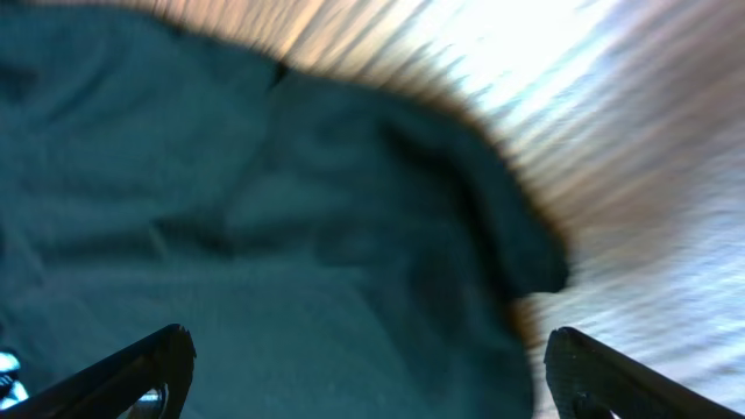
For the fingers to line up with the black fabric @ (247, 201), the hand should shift 2.3 inches left.
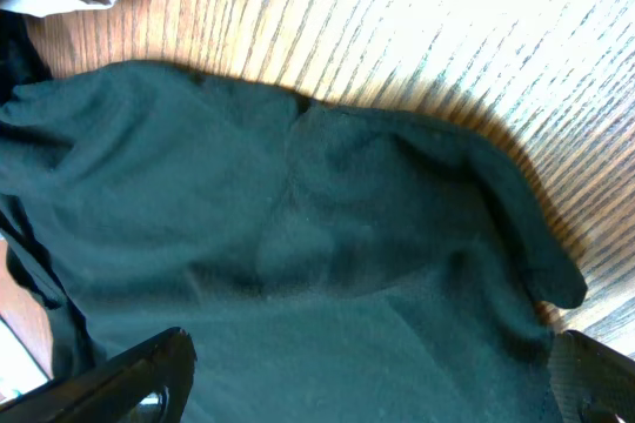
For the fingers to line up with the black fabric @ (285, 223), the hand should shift 1.5 inches left.
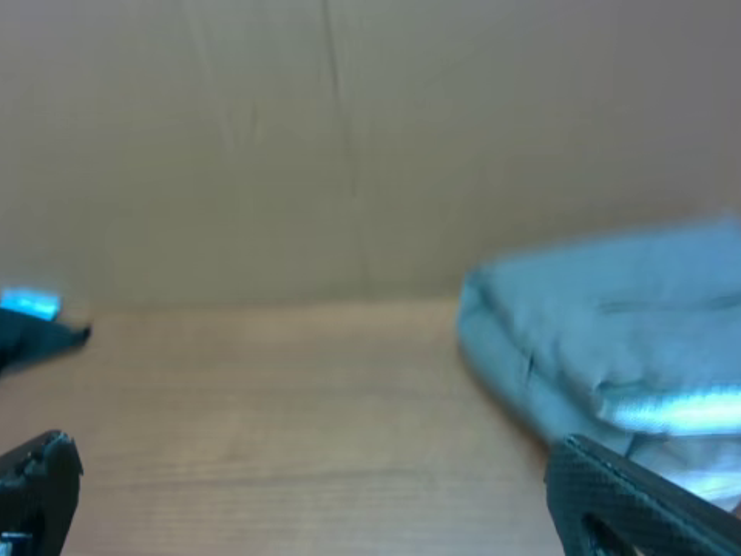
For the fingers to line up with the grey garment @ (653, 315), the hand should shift 11.3 inches right.
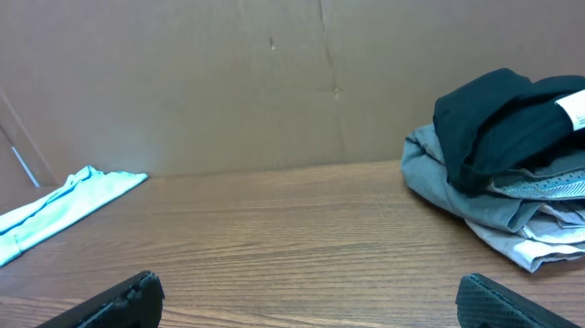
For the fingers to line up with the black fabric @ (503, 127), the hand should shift 7.8 inches right.
